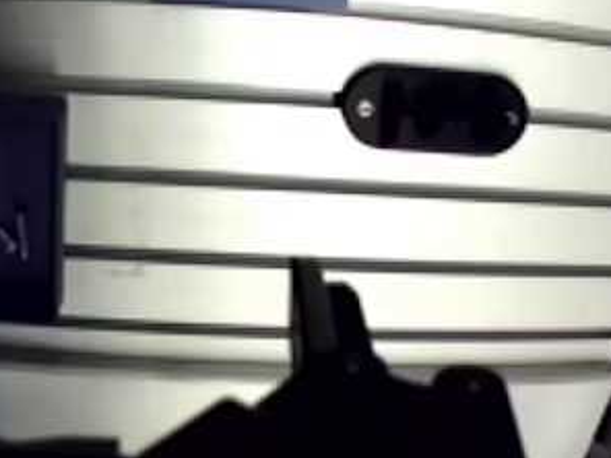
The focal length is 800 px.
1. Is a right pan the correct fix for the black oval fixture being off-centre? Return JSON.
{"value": "yes"}
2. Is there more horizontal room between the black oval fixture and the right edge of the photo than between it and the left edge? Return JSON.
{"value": "no"}
